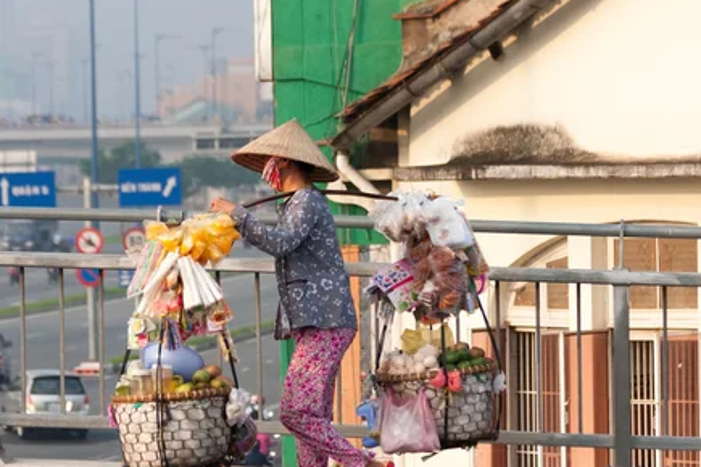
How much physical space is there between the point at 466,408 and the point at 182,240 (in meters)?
1.42

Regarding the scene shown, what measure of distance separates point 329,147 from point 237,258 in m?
8.39

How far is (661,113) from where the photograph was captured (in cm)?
1558

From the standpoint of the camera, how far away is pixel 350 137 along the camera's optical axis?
54.9 feet

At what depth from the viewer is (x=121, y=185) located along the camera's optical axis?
4452 centimetres

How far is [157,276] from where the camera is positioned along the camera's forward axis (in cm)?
748

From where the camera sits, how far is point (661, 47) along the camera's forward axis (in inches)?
614

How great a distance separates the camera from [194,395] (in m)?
7.40

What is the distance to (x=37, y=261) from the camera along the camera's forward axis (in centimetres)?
874

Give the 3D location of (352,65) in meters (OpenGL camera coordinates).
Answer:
(0.02, 1.68, -18.18)

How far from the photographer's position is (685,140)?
15.4m

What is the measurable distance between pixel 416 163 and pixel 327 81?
196 cm

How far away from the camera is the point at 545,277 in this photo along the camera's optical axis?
853cm

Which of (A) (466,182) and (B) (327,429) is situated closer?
(B) (327,429)

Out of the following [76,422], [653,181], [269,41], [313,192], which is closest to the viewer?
[313,192]

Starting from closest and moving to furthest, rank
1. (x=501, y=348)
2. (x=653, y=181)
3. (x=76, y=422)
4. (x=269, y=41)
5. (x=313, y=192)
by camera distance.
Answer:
(x=313, y=192)
(x=76, y=422)
(x=501, y=348)
(x=653, y=181)
(x=269, y=41)

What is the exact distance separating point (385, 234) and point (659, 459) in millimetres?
6328

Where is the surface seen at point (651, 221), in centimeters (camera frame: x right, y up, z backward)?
(258, 10, -1567)

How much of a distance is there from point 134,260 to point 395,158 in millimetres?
9135

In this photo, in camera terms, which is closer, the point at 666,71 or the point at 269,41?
the point at 666,71

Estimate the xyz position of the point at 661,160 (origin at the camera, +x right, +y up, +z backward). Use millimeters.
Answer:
(2626, 619, -15465)

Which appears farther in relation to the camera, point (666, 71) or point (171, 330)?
point (666, 71)

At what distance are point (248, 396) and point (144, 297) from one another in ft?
2.02
